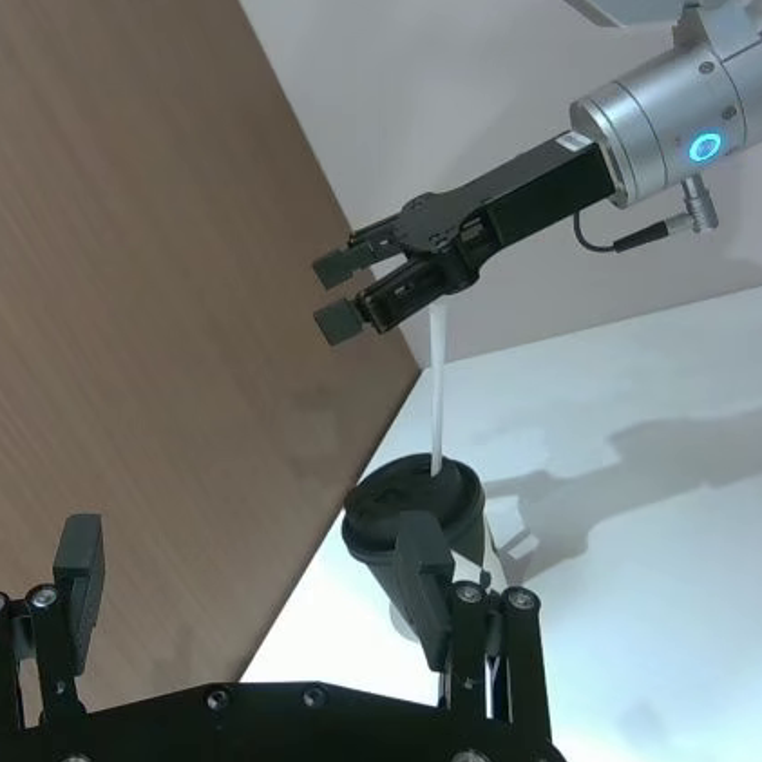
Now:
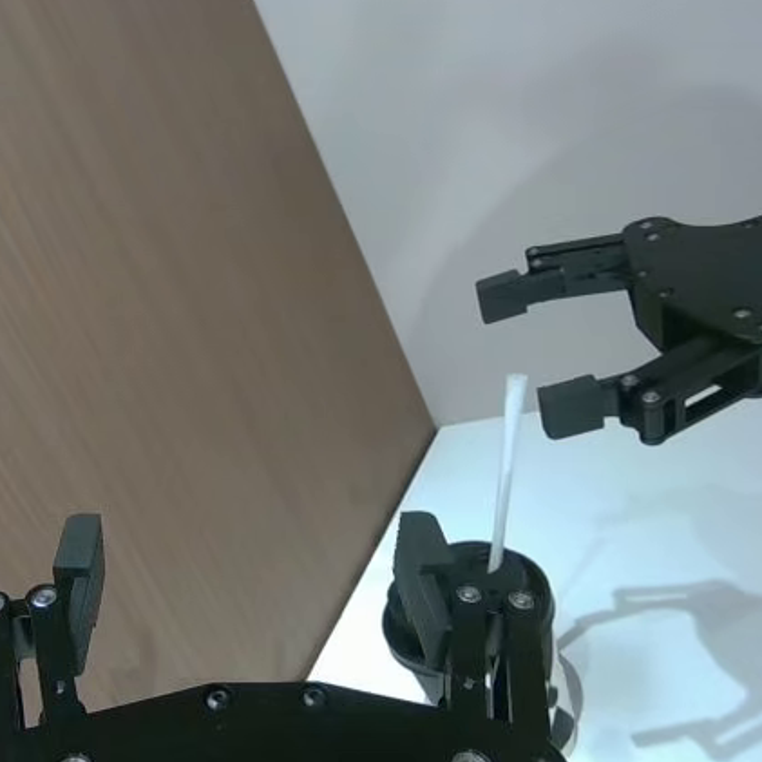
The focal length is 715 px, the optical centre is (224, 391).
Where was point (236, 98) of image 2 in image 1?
[210, 69]
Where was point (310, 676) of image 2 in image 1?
[296, 590]
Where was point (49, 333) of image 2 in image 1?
[43, 291]
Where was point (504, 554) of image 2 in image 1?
[442, 462]
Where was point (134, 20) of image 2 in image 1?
[109, 3]
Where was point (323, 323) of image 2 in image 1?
[302, 275]
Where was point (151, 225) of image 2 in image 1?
[132, 191]
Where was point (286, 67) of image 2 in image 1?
[259, 35]
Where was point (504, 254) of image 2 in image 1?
hidden
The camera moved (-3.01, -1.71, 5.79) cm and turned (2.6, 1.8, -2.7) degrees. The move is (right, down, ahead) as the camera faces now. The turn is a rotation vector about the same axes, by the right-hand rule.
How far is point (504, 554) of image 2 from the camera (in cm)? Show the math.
Match in image 1: (442, 462)
Lens distortion: small
Without the rotation = (442, 462) rotated by (-2.6, -1.8, 2.7) degrees = (415, 504)
Parallax in x = 415 - 504 = -89 px
Pixels from centre = 415 - 224 = 191 px
Depth = (focal length * move right - pixels from centre * move ahead) / parallax = (715 * (-3.01) - 191 * 5.79) / (-89) = (-2152.15 - 1105.89) / (-89) = -3258.04 / (-89) = 36.6 cm
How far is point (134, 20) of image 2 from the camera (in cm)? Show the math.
Match in image 1: (109, 3)
Lens distortion: small
Without the rotation = (109, 3) rotated by (-2.6, -1.8, 2.7) degrees = (106, 37)
Parallax in x = 106 - 134 = -28 px
Pixels from centre = 106 - 224 = -118 px
Depth = (focal length * move right - pixels from centre * move ahead) / parallax = (715 * (-3.01) - (-118) * 5.79) / (-28) = (-2152.15 - (-683.22)) / (-28) = -1468.93 / (-28) = 52.5 cm
